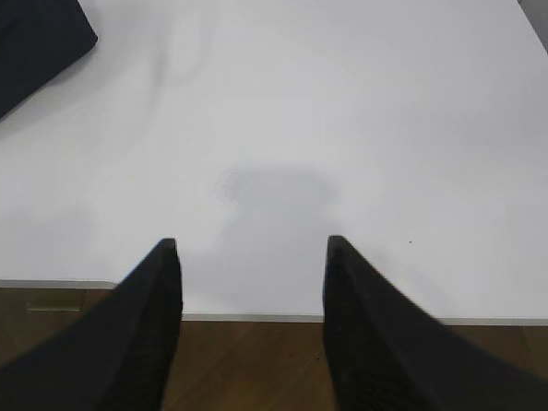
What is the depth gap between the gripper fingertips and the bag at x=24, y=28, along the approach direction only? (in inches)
13.3 inches
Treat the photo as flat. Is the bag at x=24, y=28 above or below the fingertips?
above
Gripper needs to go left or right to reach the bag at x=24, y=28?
left
